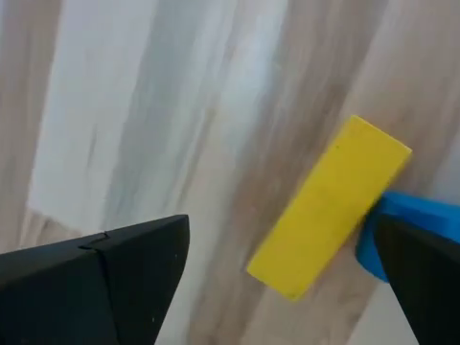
Question: What is the depth gap between the gripper fingertips and the yellow bar at column 330, row 207, along the approach direction only? Give it in inches.
Answer: 0.5 inches.

Question: Left or right: which way must the jaws travel to line up with the blue block at column 442, row 219?
Answer: Right.

Question: How much should the claw move across and up or down to aim at the yellow bar at column 330, row 207? Give it in inches.
Answer: Right by 0.7 inches and up by 0.1 inches.

